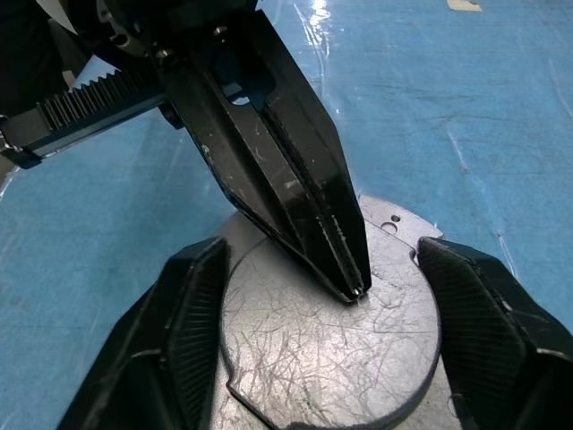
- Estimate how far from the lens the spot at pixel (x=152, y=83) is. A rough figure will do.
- 10 cm
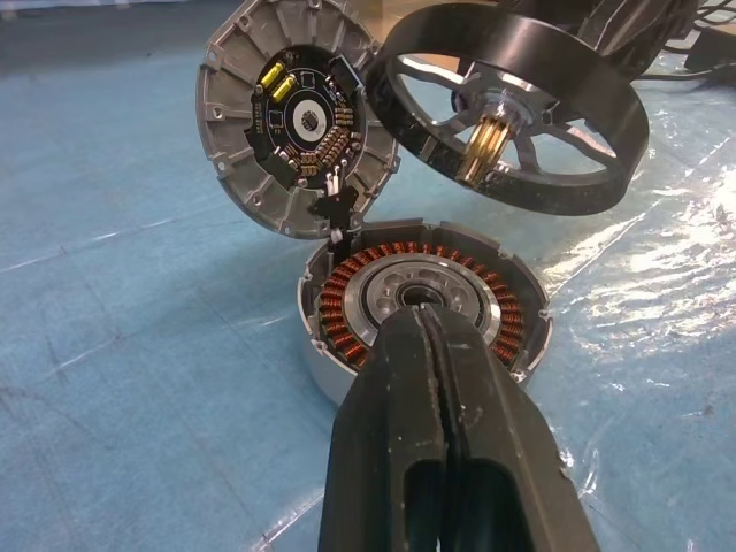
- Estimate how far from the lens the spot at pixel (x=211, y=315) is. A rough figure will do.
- 20 cm
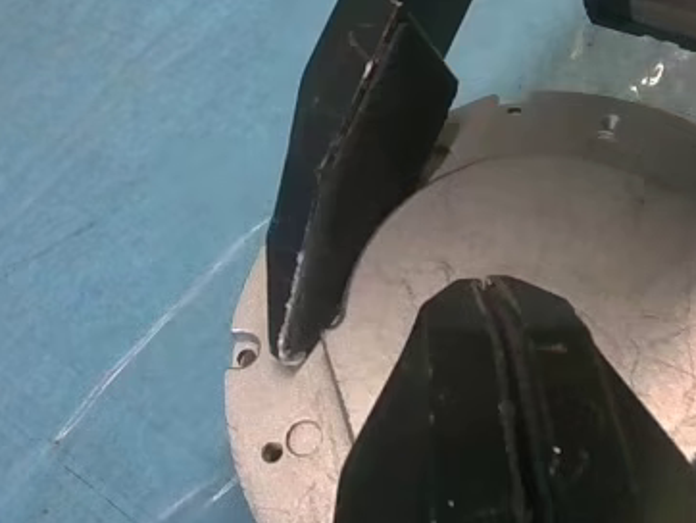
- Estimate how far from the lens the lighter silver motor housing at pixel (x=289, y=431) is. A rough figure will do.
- 11 cm
